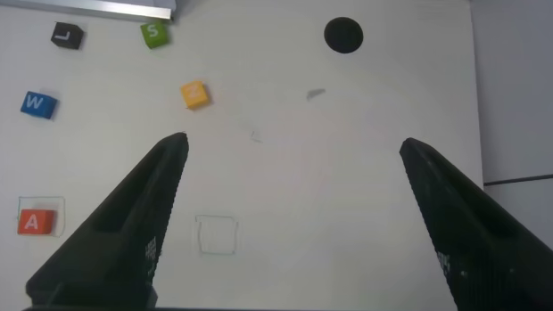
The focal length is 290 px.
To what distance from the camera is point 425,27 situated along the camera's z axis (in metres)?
0.441

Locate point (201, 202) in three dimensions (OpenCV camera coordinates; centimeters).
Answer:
(-9.9, 6.2, 37.8)

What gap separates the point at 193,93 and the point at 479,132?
40.7 cm

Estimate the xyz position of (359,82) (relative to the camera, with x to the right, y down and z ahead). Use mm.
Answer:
(120, -105, 420)

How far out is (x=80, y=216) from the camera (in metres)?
0.365

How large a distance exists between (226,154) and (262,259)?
0.146 meters

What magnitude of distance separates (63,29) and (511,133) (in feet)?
2.028

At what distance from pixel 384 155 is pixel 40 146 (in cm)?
46.6

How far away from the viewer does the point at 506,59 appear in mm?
388

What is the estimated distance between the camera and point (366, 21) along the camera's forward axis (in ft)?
1.433

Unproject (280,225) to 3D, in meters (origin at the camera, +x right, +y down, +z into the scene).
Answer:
(0.005, 0.092, 0.379)

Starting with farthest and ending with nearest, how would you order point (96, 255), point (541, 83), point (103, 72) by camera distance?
point (103, 72)
point (541, 83)
point (96, 255)

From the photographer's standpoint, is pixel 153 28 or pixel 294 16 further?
pixel 294 16

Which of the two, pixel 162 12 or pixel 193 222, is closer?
pixel 193 222

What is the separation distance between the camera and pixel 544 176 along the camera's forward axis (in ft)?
1.114

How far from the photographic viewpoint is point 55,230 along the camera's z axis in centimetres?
36.1

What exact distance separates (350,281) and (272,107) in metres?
0.253

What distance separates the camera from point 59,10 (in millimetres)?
408

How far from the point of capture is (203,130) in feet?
1.294

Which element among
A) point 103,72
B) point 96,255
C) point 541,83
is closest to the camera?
point 96,255

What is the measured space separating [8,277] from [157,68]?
0.324m

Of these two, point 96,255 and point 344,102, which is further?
point 344,102

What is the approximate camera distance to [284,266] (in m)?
0.371
